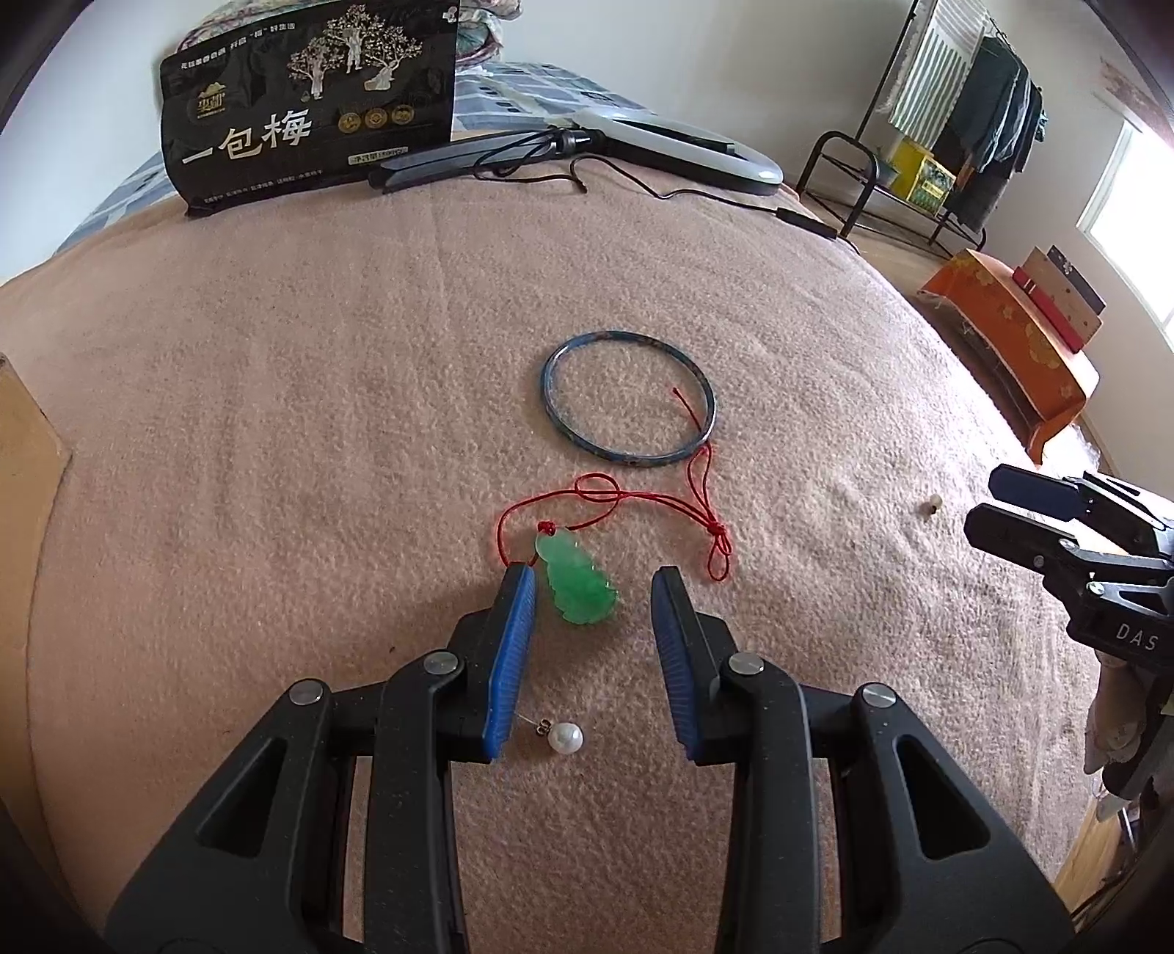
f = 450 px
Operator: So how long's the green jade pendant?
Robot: It measures roughly 1.2 inches.
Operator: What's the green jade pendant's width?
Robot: 0.6 inches or so.
